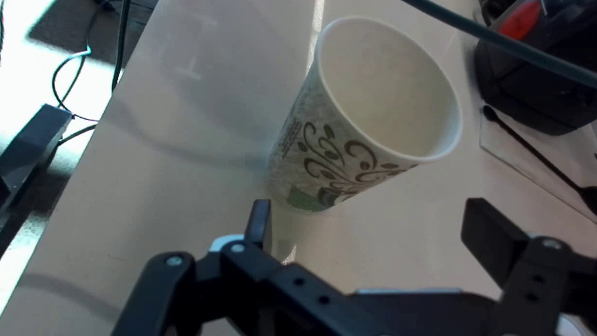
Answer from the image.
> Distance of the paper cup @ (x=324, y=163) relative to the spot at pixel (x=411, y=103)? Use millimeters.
73
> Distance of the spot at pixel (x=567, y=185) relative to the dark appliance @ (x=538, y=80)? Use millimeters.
134
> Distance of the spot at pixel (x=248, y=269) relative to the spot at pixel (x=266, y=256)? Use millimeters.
8
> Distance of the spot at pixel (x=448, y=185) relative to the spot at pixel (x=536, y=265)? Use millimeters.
253
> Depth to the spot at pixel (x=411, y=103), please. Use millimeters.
218
